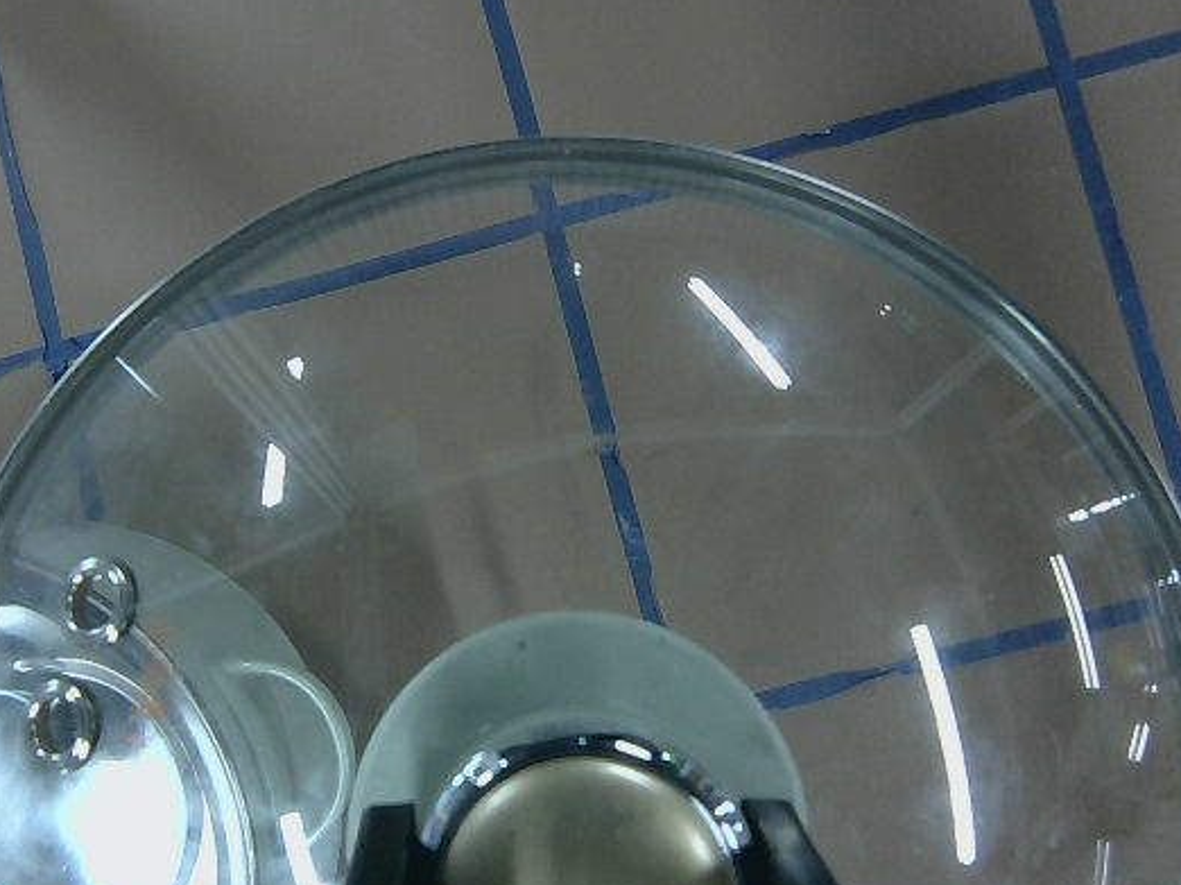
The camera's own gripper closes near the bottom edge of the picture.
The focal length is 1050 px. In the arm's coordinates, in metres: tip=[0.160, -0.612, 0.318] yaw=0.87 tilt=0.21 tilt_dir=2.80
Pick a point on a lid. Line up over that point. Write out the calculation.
Lid: pixel (670, 385)
Going straight down, the gripper lands at: (575, 861)
Gap right in the image ≈ 0.042 m
Gap up in the image ≈ 0.126 m
Image right, in the arm's axes = (cos(yaw), sin(yaw)) = (cos(0.87), sin(0.87)) = (0.645, 0.764)
Image up, in the arm's axes = (-sin(yaw), cos(yaw)) = (-0.764, 0.645)
Move = gap right × image right + gap up × image up = 0.042 × (0.645, 0.764) + 0.126 × (-0.764, 0.645) = (-0.069, 0.113) m
Target = tip + move = (0.160, -0.612) + (-0.069, 0.113) = (0.091, -0.499) m
Length of the move = √((-0.069)² + 0.113²) = 0.132 m
Lined up before moving (within 0.02 m)? 0.132 ≥ 0.02, so no
